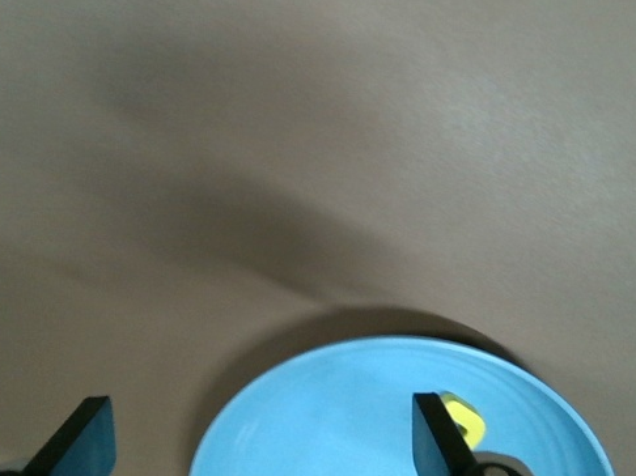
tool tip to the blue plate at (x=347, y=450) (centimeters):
10.5
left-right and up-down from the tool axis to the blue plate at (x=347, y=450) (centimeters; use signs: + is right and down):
(3.6, 6.4)
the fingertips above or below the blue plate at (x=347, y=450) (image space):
above
